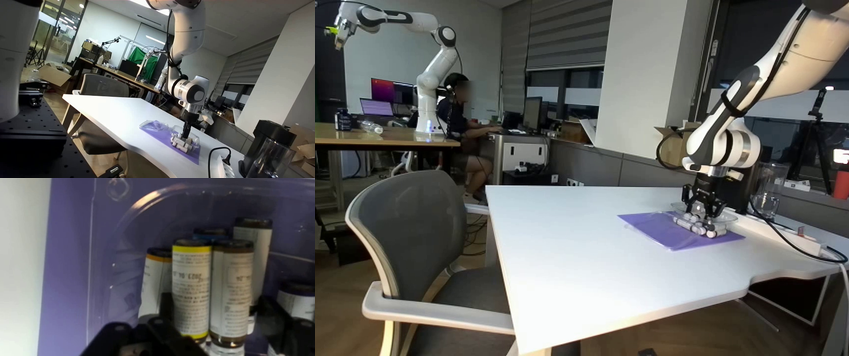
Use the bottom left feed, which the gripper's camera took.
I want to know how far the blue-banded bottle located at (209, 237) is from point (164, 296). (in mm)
I get 47 mm.
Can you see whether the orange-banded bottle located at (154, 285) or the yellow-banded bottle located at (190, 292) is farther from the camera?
The orange-banded bottle, it's more distant.
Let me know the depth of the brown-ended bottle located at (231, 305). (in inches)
I'd say 5.6 in.
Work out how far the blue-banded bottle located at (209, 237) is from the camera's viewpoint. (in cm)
Looks like 15.8 cm.
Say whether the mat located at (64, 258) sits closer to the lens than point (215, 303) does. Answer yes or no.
No
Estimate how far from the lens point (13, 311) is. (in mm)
It's 228 mm away.
